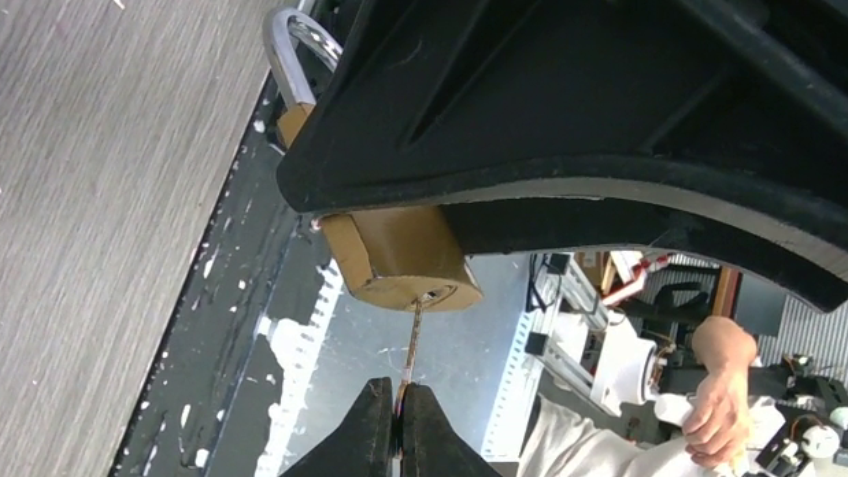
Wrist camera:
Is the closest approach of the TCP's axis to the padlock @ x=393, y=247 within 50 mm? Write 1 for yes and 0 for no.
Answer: 1
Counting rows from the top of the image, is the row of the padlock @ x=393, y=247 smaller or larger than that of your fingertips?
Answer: smaller
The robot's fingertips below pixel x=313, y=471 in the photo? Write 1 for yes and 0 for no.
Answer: 0
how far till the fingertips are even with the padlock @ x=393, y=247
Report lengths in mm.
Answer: ~21 mm
